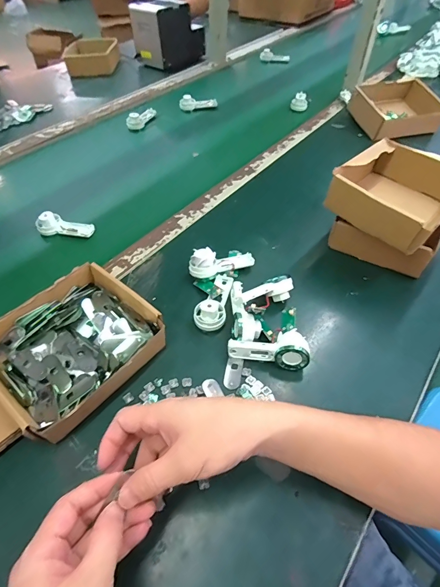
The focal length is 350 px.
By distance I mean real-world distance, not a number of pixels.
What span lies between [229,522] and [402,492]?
0.150 meters

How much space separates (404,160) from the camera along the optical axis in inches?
21.00

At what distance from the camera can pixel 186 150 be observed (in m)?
0.866

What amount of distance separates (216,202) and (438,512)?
50.6cm

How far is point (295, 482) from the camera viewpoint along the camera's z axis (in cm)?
33.5

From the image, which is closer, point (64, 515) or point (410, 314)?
point (64, 515)

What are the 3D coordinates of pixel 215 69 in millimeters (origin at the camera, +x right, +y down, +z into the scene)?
(-14, -666, 1033)

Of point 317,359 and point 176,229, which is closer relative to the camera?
point 317,359

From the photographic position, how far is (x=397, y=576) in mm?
437

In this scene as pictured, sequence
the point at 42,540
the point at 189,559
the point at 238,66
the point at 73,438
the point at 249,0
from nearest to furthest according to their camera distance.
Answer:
the point at 42,540, the point at 189,559, the point at 73,438, the point at 238,66, the point at 249,0

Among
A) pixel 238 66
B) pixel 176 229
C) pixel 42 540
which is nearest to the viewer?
pixel 42 540

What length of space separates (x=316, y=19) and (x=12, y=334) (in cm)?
154.2

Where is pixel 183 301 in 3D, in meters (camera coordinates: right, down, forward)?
(-0.050, 0.012, 0.478)

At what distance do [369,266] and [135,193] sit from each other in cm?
49.7

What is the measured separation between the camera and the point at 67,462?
1.130 feet

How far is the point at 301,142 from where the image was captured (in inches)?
29.73

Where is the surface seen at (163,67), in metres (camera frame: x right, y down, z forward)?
(-0.165, -0.656, 1.009)

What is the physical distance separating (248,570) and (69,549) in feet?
0.488

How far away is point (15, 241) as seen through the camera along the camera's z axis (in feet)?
1.790

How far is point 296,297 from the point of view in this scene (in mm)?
472

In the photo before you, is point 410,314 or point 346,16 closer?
point 410,314

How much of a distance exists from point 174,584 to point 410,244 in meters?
0.436

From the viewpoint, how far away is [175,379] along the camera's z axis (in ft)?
1.315
